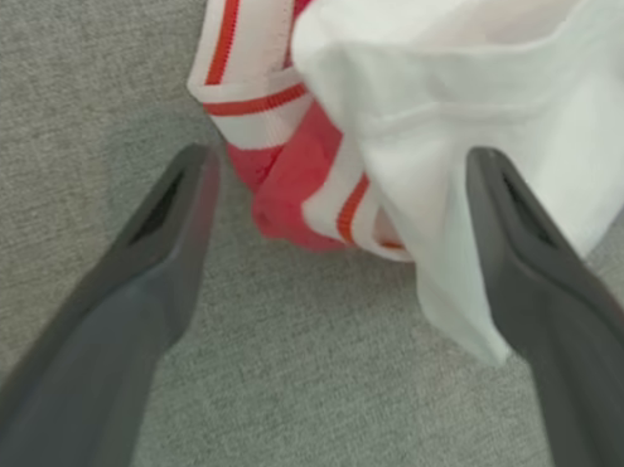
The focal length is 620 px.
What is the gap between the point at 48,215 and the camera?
14.7 cm

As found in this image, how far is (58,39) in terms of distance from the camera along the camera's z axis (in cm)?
14.3

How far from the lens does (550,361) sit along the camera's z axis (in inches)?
3.02

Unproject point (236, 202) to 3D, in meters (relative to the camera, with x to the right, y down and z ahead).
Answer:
(-0.019, -0.008, 0.159)

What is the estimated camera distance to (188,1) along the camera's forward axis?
0.492 feet

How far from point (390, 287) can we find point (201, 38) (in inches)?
3.34

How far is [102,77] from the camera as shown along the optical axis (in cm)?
14.6

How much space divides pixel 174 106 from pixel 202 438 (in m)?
0.085

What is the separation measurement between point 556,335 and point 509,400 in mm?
130

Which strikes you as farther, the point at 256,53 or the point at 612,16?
the point at 256,53

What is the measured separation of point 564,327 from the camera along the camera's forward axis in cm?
7.6

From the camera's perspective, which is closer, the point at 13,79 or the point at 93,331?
the point at 93,331

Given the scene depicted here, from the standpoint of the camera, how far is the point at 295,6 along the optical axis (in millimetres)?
150

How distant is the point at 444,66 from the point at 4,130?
0.338ft

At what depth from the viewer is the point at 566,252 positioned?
8.3cm

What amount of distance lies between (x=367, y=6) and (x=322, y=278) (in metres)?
0.084

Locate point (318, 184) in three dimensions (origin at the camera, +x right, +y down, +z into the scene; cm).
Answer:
(0.1, -1.1, 13.3)

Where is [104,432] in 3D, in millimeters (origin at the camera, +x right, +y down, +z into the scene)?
(-22, 21, 71)

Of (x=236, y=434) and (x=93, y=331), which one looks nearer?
(x=93, y=331)

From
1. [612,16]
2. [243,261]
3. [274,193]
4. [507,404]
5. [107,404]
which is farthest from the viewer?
[507,404]

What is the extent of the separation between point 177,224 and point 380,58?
41 millimetres

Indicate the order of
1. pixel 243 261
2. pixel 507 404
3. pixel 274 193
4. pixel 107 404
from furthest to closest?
pixel 507 404
pixel 243 261
pixel 274 193
pixel 107 404

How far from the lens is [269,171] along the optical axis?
141 millimetres
